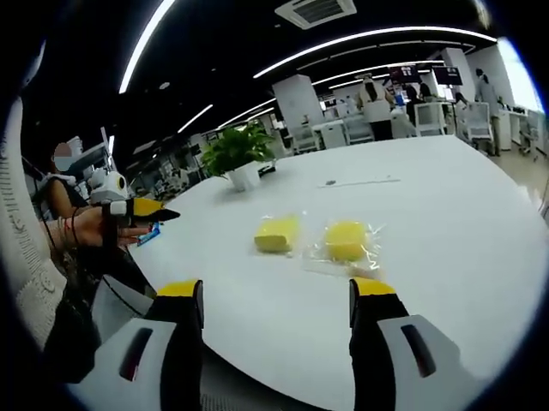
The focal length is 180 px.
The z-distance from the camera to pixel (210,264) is 437 millimeters.
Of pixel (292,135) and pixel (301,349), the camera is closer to pixel (301,349).
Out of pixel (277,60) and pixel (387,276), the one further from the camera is pixel (277,60).
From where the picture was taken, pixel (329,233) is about 329 millimeters away.
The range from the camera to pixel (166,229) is 854 millimeters.
